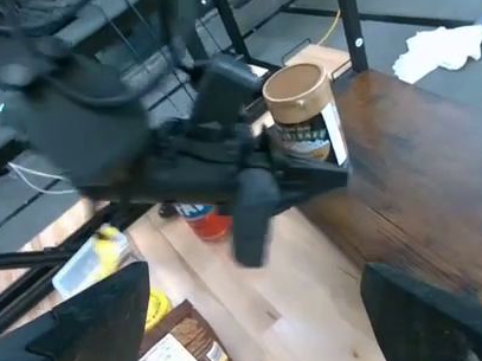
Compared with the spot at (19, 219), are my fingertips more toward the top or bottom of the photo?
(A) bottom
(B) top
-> A
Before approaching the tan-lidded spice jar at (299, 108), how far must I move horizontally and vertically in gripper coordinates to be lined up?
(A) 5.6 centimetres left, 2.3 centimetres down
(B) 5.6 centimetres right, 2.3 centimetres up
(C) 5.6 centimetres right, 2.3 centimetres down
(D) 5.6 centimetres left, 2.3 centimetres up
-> B
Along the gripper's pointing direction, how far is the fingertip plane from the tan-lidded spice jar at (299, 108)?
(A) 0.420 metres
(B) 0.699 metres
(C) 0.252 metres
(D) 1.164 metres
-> C
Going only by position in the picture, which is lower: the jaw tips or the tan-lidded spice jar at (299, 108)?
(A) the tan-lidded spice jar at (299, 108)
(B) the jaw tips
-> B
